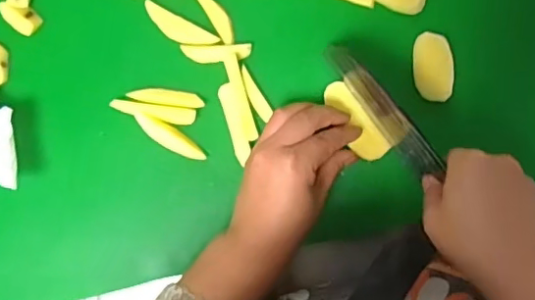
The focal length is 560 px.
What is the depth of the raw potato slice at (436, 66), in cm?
47.6
